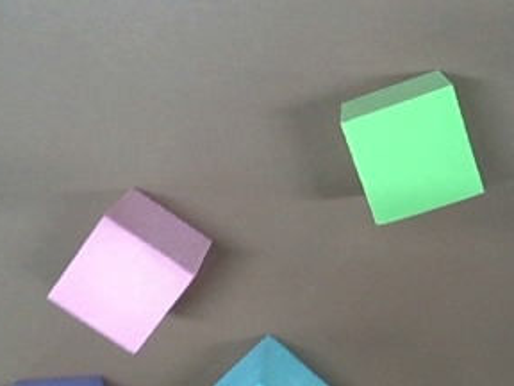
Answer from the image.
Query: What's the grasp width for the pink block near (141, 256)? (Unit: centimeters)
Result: roughly 5.9 cm
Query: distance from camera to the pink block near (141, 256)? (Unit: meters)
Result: That's 0.384 m.
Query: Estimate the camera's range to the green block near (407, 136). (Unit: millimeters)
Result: 356 mm or so.
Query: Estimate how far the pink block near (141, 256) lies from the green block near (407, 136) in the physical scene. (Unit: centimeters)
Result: I get 16.0 cm.
